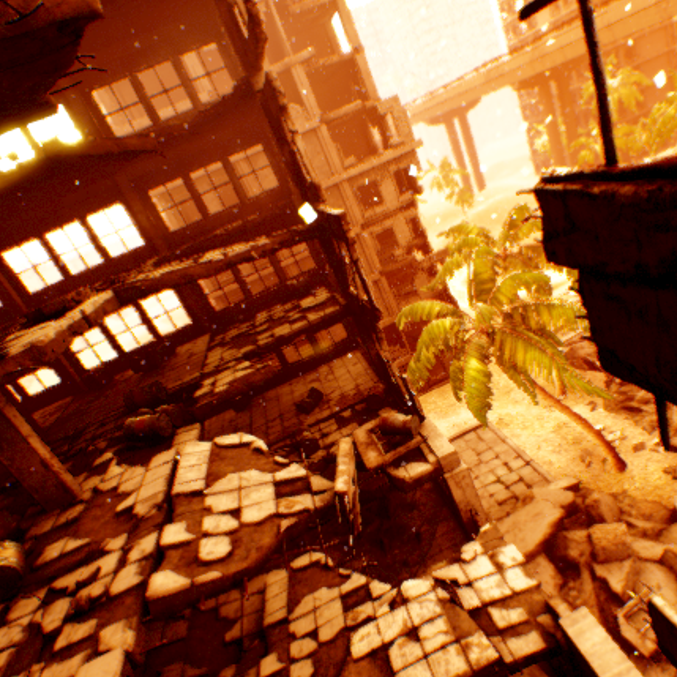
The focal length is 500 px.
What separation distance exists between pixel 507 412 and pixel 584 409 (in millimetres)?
4652

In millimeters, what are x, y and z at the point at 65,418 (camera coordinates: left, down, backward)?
(8306, 2607, -16455)

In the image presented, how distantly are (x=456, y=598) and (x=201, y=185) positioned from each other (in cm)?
2818

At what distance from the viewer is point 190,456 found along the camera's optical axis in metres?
9.66

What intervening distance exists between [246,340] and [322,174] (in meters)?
18.3

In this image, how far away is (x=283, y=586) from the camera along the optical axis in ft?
34.5

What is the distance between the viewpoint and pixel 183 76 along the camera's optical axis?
17624 millimetres

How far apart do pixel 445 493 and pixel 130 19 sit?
15.7 m

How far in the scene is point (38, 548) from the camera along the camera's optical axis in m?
8.83

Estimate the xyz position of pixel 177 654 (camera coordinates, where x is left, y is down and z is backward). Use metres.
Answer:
(3.22, 6.38, -9.86)

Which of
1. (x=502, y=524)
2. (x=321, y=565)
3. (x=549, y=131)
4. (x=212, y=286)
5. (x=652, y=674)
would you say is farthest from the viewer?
(x=549, y=131)

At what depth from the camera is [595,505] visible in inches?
670

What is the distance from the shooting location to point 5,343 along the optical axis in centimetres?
931

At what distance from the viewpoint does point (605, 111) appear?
223 centimetres

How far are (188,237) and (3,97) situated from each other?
11.8m

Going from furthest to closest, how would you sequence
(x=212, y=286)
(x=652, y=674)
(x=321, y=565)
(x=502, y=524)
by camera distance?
(x=212, y=286) → (x=502, y=524) → (x=652, y=674) → (x=321, y=565)

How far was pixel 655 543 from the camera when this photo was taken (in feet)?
51.5

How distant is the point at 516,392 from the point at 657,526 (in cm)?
1496

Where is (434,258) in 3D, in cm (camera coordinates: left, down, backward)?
(-659, -520, -3421)

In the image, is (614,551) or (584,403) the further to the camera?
(584,403)

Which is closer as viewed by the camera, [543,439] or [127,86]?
[543,439]

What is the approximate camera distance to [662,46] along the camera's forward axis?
2804 inches
